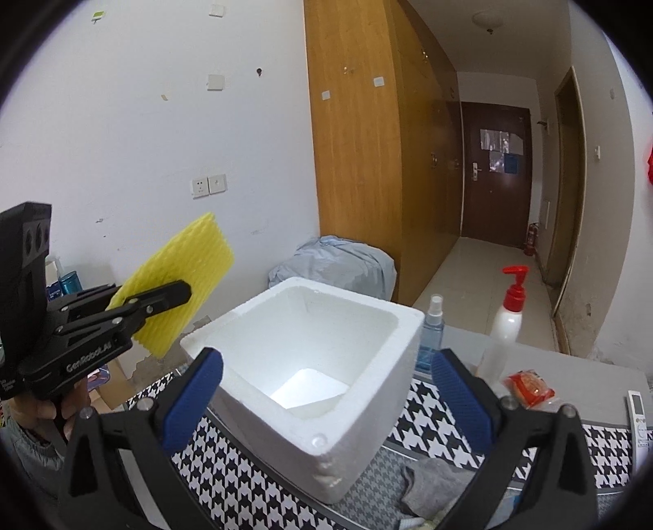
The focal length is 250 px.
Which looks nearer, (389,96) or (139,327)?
(139,327)

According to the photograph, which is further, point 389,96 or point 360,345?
point 389,96

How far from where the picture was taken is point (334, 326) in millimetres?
293

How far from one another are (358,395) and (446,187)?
100.39 inches

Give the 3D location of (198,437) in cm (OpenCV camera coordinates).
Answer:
(-17.7, 23.5, 24.9)

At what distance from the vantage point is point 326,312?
0.293 meters

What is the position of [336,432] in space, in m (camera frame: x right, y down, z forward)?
(0.006, 0.098, 0.122)

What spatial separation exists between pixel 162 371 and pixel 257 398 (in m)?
1.156

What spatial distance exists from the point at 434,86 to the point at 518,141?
1.854m

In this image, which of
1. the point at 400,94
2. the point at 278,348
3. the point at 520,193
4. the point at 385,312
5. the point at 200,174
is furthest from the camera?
the point at 520,193

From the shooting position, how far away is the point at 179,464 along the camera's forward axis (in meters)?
0.203

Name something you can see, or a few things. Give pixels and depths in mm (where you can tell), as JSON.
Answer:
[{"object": "houndstooth cloth", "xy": [244, 490]}, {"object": "grey cloth", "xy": [432, 485]}, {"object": "box", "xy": [367, 391], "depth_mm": 150}, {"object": "remote", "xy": [637, 420]}, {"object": "blue spray bottle", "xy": [431, 330], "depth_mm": 323}, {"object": "yellow sleeve", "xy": [193, 255], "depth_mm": 168}]

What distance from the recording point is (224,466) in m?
0.213

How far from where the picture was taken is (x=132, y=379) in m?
0.792

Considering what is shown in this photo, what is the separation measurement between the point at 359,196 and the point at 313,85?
0.816 metres

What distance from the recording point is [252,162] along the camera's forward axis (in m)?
1.176

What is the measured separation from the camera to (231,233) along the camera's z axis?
3.862ft

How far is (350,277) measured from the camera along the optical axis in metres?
1.212
